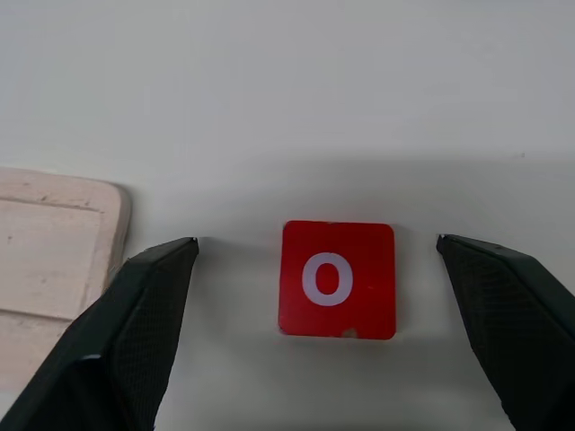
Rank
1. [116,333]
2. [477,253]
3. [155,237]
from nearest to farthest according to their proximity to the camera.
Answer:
[116,333] → [477,253] → [155,237]

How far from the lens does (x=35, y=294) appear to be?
0.340ft

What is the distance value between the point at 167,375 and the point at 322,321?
40mm

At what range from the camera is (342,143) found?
0.113 m

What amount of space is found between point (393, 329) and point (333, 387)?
2.3 centimetres

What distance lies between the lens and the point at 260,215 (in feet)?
0.356

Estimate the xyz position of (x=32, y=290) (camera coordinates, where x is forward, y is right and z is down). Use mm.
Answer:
(104, -74, 23)

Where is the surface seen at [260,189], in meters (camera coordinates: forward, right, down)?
(0.111, -0.007, -0.008)

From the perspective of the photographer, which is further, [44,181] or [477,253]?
[44,181]

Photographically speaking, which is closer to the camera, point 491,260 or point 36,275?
point 491,260

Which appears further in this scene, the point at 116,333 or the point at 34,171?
the point at 34,171

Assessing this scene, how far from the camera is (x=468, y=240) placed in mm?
90

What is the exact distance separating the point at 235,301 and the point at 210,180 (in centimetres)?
3.8

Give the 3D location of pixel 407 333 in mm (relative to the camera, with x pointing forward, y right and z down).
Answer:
(99, 35, 34)

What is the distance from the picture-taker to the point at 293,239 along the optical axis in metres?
0.098

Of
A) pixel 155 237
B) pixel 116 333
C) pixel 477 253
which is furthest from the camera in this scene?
pixel 155 237

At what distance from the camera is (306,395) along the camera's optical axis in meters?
0.096

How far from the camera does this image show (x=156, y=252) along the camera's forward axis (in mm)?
82

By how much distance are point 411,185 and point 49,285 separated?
0.370 ft

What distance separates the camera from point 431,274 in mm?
103

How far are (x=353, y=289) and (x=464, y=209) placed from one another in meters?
0.044

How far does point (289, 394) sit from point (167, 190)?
0.071m

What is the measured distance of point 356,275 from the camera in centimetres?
9.5
